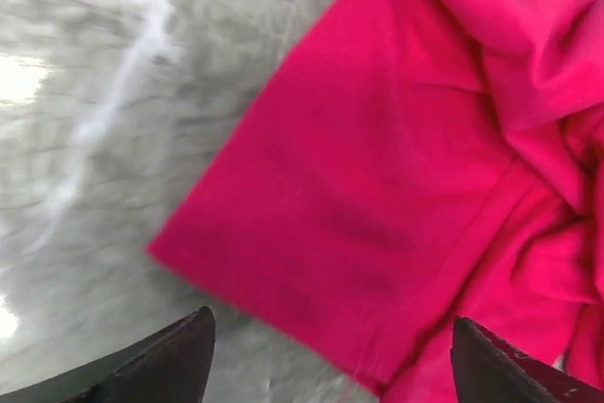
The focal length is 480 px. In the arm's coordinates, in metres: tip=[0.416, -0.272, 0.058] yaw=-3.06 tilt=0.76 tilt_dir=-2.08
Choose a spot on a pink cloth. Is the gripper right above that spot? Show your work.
Pink cloth: pixel (532, 195)
Where the gripper would land: (285, 289)
Gap right in the picture ≈ 0.120 m
Gap up in the picture ≈ 0.030 m
Picture right, in the arm's axes = (cos(yaw), sin(yaw)) = (cos(-3.06), sin(-3.06)) = (-0.997, -0.082)
Picture up, in the arm's axes = (-sin(yaw), cos(yaw)) = (0.082, -0.997)
Move = gap right · picture right + gap up · picture up = 0.120 · (-0.997, -0.082) + 0.030 · (0.082, -0.997) = (-0.117, -0.040) m
Target = tip + move = (0.416, -0.272) + (-0.117, -0.040) = (0.299, -0.312) m
Length of the move = √((-0.117)² + (-0.040)²) = 0.124 m
Lined up (within 0.02 m)? 0.124 ≥ 0.02, so no
